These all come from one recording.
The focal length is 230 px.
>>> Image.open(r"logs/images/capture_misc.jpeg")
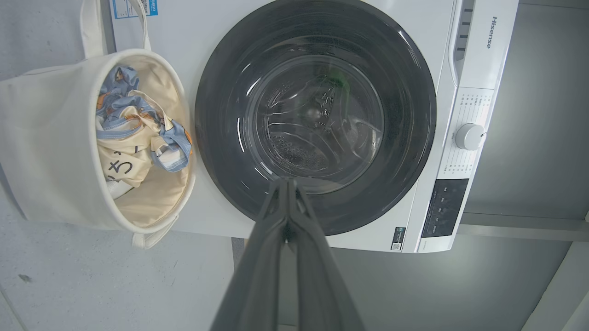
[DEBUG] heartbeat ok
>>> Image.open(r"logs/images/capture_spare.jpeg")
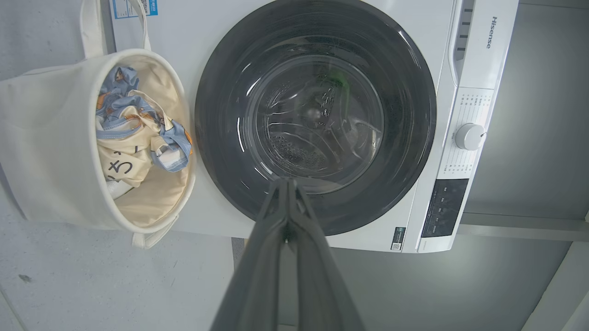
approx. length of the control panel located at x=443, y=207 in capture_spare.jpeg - 337 millimetres
